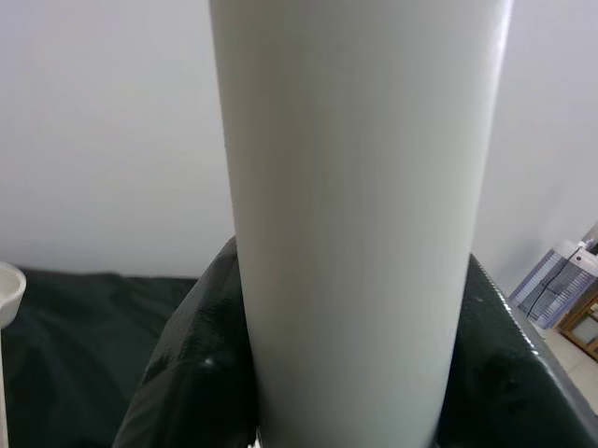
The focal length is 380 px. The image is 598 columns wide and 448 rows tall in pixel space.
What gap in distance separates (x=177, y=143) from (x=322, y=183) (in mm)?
417

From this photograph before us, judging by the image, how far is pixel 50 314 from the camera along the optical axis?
371 millimetres

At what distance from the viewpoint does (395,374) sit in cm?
5.6

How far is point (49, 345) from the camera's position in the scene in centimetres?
34.2

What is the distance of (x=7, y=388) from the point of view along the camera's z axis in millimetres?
297

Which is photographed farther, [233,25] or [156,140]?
[156,140]

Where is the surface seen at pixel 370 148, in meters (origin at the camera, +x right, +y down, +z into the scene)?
(0.009, -0.010, 0.053)

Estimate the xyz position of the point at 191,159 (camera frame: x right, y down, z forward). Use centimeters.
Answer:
(-13.6, -7.7, 45.7)

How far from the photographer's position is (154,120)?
1.332 feet

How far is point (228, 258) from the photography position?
75 mm

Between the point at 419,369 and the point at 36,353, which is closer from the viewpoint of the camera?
the point at 419,369

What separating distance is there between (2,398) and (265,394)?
304mm

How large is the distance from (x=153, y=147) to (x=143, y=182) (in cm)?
4.6

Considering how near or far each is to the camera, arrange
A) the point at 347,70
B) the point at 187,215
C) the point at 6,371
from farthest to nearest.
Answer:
the point at 187,215 > the point at 6,371 > the point at 347,70

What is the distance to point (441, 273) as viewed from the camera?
0.193ft

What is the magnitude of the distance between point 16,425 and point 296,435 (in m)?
0.324

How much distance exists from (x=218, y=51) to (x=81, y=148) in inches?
15.39

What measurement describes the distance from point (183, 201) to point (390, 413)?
463 millimetres

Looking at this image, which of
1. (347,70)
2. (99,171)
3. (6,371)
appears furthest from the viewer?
(99,171)

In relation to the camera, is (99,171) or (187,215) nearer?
(99,171)

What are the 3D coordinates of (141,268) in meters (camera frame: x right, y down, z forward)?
(-0.219, 0.061, 0.510)

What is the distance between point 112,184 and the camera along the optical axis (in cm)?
42.1

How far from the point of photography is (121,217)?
45.1 centimetres
